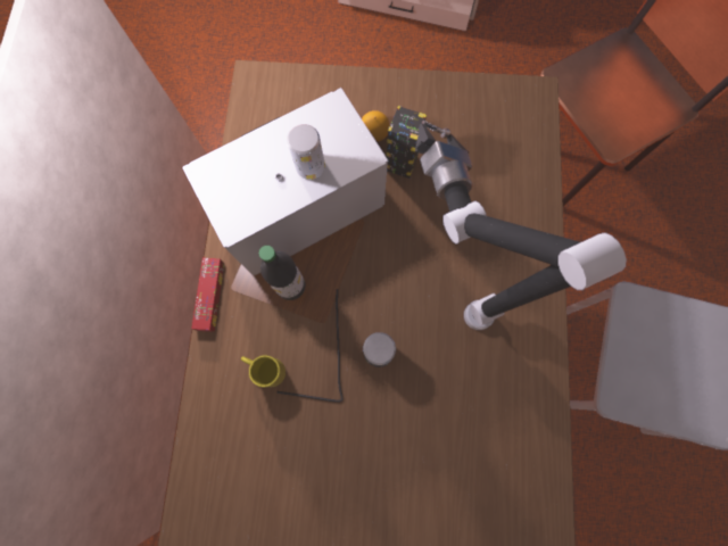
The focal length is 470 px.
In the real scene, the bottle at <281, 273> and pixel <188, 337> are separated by 1.10 m, point to point.
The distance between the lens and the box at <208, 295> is 1.19 m.
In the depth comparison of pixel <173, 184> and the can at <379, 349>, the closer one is the can at <379, 349>.
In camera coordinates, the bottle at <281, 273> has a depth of 1.02 m.
